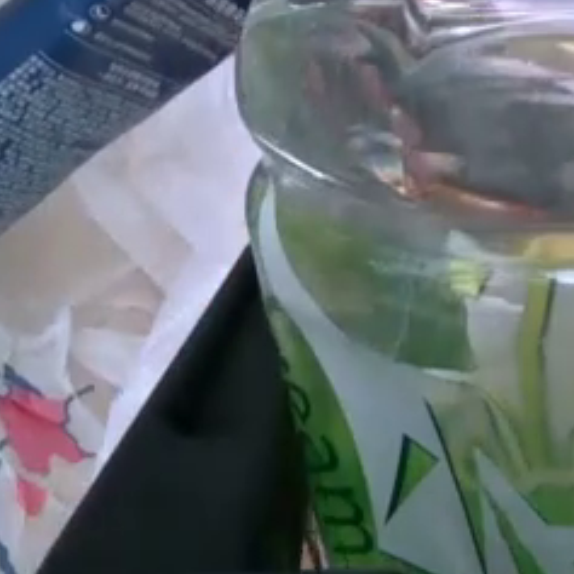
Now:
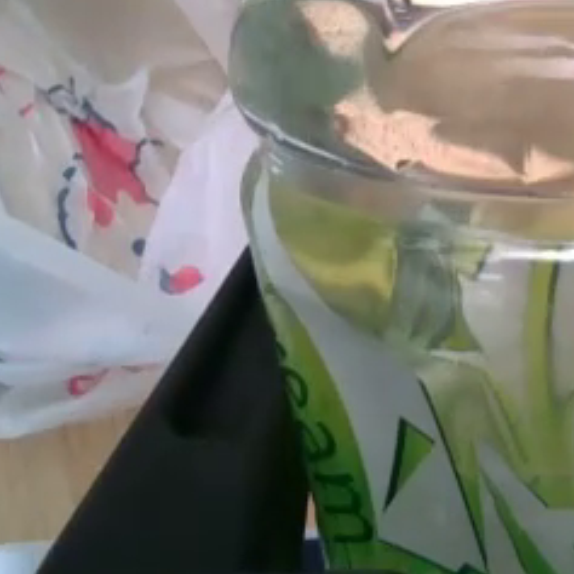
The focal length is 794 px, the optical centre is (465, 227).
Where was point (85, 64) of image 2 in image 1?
[3, 321]
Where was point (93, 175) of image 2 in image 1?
[20, 455]
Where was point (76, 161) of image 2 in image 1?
[1, 450]
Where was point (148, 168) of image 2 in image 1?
[80, 422]
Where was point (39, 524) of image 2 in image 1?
out of view
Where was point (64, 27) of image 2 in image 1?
out of view
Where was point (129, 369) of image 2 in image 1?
out of view
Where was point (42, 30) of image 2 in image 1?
out of view
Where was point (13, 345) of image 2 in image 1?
out of view
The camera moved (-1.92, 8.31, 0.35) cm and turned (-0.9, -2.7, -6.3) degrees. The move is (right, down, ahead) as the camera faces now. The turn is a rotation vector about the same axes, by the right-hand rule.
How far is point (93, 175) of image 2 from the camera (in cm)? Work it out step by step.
Same point in image 1: (20, 455)
Lens distortion: small
Without the rotation = (20, 455) rotated by (0.9, 2.7, 6.3) degrees = (49, 389)
Shift in y = 389 − 175 = 214 px
Pixels from centre = 389 − 227 = 162 px
Depth = (focal length × move down − pixels from centre × move ahead) / shift = (794 × 8.31 − 162 × 0.35) / 214 = (6598.14 − 56.7) / 214 = 6541.44 / 214 = 30.6 cm
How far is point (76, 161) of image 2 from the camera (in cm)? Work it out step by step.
Same point in image 1: (1, 450)
Lens distortion: small
Without the rotation = (1, 450) rotated by (0.9, 2.7, 6.3) degrees = (31, 382)
Shift in y = 382 − 161 = 221 px
Pixels from centre = 382 − 227 = 155 px
Depth = (focal length × move down − pixels from centre × move ahead) / shift = (794 × 8.31 − 155 × 0.35) / 221 = (6598.14 − 54.25) / 221 = 6543.89 / 221 = 29.6 cm
